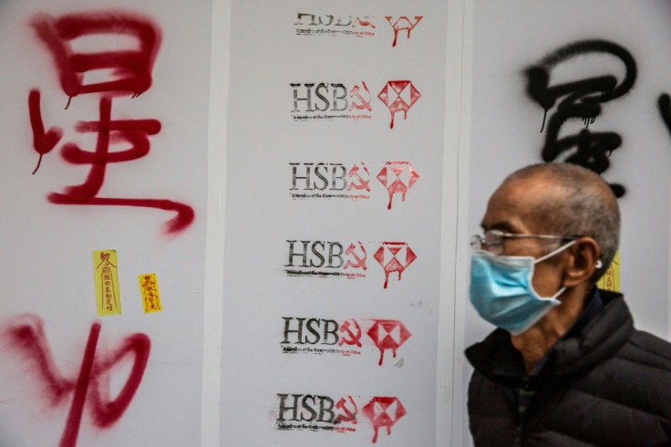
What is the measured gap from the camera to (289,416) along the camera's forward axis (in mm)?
2330

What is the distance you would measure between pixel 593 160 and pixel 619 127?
0.15 meters

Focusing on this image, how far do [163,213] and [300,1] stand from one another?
0.96 metres

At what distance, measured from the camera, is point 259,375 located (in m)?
2.34

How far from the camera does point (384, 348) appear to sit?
2.29 meters

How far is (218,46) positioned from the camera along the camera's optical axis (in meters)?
2.38

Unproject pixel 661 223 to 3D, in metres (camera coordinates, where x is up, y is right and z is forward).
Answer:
(0.00, 1.17, 2.23)

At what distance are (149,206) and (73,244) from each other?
0.35m

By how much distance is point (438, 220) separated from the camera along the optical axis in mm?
2279

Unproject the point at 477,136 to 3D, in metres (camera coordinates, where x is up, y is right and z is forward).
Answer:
(0.32, 0.52, 2.26)

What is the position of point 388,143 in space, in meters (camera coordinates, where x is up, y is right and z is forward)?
(0.30, 0.20, 2.30)

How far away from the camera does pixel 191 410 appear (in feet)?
7.77

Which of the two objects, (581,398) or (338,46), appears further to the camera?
(338,46)

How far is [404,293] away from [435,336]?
0.19 meters

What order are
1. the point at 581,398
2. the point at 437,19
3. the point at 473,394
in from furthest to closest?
the point at 437,19
the point at 473,394
the point at 581,398

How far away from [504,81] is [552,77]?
0.57 ft

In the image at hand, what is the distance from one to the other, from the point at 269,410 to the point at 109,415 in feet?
2.05

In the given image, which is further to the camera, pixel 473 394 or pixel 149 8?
pixel 149 8

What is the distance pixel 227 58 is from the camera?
7.80 ft

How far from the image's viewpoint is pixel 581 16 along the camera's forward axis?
2252 mm

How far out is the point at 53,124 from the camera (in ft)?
8.02

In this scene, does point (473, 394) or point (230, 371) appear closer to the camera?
point (473, 394)

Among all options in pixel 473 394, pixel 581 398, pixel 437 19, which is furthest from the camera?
pixel 437 19
